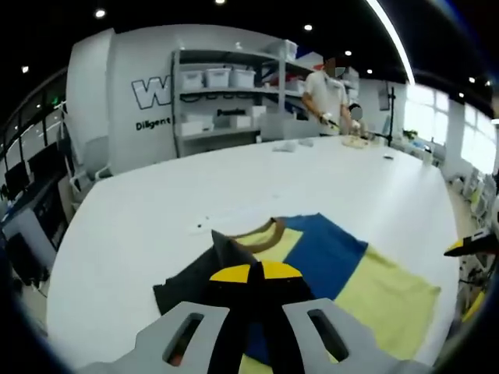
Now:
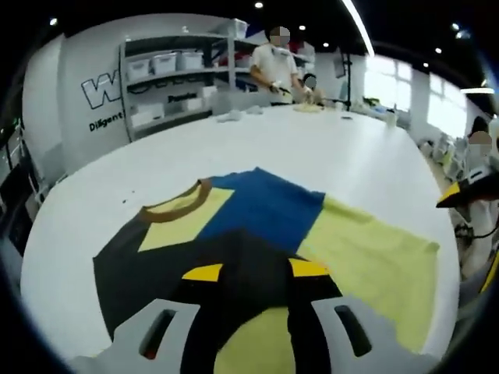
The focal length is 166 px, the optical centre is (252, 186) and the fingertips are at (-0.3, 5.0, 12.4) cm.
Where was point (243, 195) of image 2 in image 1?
[309, 237]
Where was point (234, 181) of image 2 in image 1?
[302, 223]
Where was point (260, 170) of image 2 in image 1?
[321, 216]
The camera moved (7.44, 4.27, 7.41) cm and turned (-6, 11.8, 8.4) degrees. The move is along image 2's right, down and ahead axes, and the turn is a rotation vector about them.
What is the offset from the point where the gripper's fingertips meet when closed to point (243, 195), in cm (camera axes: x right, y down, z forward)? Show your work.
Match in image 1: (309, 237)
Lens distortion: too large to triangulate
Estimated depth ~ 25.8 cm
Right of the camera = (x - centre x) * depth / focal length = (243 - 252) * 25.8 / 166 = -1.4 cm
Down from the camera = (y - centre y) * depth / focal length = (195 - 186) * 25.8 / 166 = 1.4 cm
Offset = (right, down, depth) - fingertips = (-1.4, 1.4, 25.8) - (-0.3, 5.0, 12.4) = (-1.1, -3.6, 13.4) cm
If I closed now, would that point be between the fingertips? no
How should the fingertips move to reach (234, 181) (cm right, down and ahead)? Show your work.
Match in image 1: (302, 223)
Lens distortion: too large to triangulate
Estimated depth ~ 29.1 cm
Right of the camera ~ -3.3 cm
Down from the camera ~ -1.0 cm
Offset = (right, down, depth) - fingertips = (-3.3, -1.0, 29.1) - (-0.3, 5.0, 12.4) = (-3.0, -6.0, 16.7) cm
If I closed now, would that point be between the fingertips? no
